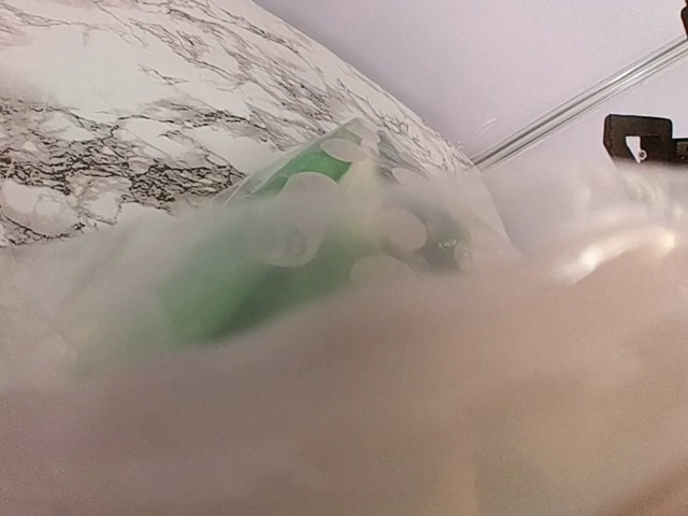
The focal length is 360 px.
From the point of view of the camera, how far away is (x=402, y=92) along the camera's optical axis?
54.6 cm

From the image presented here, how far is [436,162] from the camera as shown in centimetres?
52.7

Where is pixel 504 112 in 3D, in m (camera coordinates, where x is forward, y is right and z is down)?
(0.637, 0.307, -0.305)

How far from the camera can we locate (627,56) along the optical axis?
0.513m

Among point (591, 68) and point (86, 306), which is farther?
point (591, 68)

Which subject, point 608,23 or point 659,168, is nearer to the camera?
point 659,168

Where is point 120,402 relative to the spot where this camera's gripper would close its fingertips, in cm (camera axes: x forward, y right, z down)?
(1.4, -8.5, -0.3)

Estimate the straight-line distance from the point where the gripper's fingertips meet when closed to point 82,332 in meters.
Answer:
0.109

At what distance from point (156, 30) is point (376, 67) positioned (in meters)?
0.358

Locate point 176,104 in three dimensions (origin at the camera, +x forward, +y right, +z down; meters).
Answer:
(0.195, -0.109, -0.100)

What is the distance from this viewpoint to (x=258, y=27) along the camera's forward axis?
0.315 meters

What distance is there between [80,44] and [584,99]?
84.0cm

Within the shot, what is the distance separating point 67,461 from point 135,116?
6.82 inches

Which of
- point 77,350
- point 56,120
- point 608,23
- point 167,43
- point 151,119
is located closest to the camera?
point 77,350

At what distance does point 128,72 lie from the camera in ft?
0.567

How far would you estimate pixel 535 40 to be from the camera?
1.561 ft

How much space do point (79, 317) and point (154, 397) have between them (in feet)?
0.143

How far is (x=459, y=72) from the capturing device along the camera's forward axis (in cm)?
52.6

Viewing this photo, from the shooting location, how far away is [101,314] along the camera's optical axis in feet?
0.394

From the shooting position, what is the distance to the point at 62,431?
90mm

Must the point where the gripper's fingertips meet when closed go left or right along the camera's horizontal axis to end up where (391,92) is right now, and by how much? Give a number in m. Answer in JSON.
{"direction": "right", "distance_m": 0.065}

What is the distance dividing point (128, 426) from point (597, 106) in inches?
35.13

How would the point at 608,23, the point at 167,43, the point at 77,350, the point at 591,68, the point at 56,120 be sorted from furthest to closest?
the point at 591,68, the point at 608,23, the point at 167,43, the point at 56,120, the point at 77,350

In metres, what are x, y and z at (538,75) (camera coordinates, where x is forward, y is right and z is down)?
(0.553, 0.349, -0.353)

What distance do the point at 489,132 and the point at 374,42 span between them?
1.172ft
